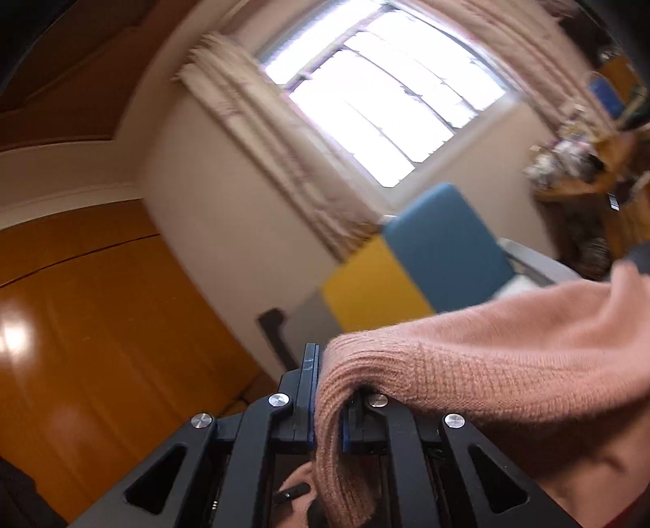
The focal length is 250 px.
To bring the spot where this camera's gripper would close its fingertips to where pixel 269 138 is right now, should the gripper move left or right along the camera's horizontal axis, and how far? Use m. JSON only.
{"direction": "left", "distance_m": 0.287}

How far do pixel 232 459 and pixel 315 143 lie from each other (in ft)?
3.969

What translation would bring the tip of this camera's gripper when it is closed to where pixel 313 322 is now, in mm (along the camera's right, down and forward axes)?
(-63, 149, 1115)

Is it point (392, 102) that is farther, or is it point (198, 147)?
point (198, 147)

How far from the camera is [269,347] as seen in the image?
1713 mm

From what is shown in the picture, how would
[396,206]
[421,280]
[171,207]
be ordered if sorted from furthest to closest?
[171,207]
[396,206]
[421,280]

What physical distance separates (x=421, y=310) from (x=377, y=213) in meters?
0.440

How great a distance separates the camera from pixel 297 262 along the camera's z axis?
1.428 metres

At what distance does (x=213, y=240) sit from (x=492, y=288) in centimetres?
164.6

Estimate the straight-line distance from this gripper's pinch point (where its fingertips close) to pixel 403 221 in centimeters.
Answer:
92.3

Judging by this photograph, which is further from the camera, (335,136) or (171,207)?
(171,207)

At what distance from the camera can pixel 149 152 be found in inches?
61.91

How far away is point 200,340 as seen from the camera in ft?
5.024

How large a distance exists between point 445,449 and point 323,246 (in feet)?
4.301

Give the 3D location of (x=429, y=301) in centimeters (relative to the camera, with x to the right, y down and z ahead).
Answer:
(40.3, 6.6, 91.6)

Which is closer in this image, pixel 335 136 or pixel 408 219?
pixel 408 219

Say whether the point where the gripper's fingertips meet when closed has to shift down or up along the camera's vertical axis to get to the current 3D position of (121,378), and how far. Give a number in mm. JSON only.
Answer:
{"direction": "down", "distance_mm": 485}

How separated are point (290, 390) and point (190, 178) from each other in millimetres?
1890

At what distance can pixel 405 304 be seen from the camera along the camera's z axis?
0.965 m

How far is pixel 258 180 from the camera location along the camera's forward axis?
4.417 ft

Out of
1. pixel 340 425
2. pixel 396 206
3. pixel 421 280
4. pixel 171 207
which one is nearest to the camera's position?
pixel 340 425

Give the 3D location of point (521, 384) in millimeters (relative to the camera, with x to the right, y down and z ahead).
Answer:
(74, 38, 68)

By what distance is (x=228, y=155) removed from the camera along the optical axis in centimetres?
135.3

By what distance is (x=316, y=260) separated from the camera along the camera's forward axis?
1381mm

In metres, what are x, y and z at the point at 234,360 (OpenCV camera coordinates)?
(-0.645, 0.531, 1.645)

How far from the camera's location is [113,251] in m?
1.330

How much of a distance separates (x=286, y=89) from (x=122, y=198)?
5.360 feet
